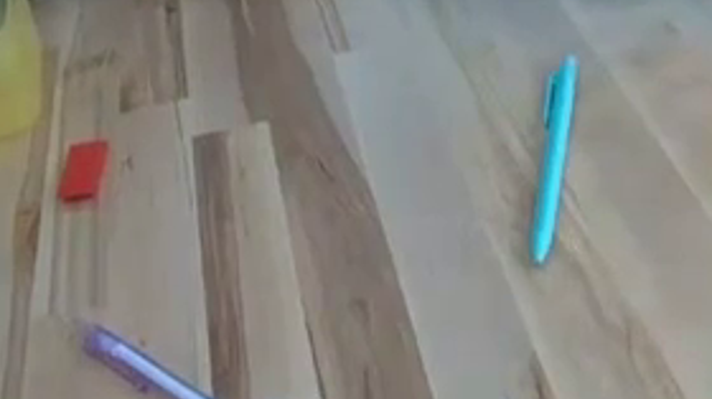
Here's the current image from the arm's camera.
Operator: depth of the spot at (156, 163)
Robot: Maybe 458 mm.
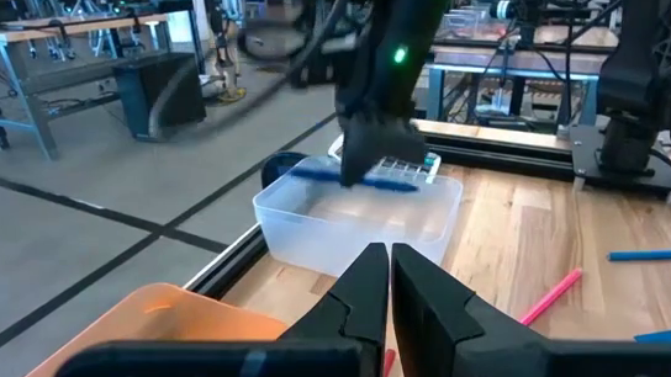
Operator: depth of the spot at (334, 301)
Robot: Maybe 71 mm.
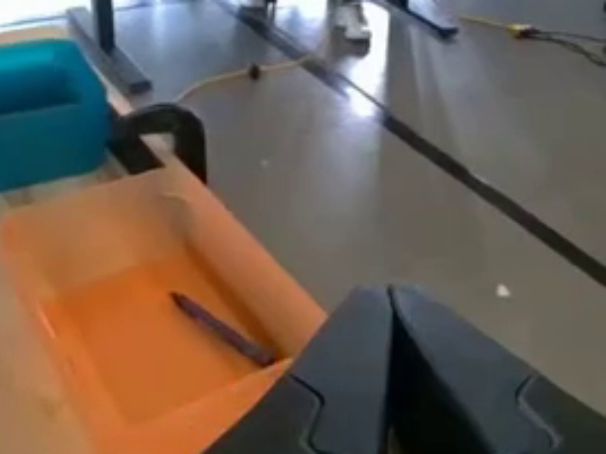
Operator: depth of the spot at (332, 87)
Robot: Maybe 2709 mm.
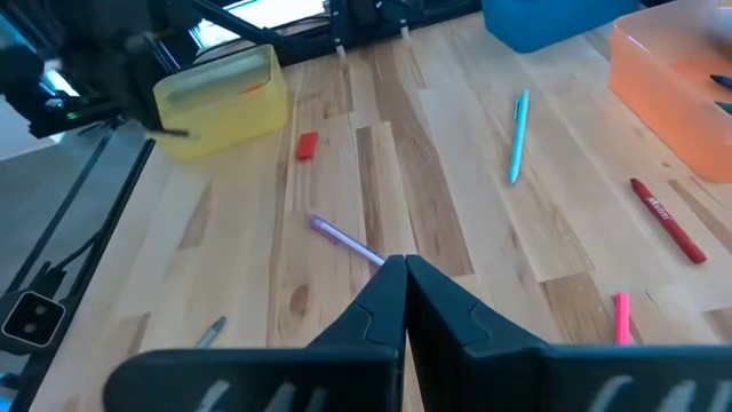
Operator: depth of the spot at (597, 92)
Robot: Maybe 410 mm.
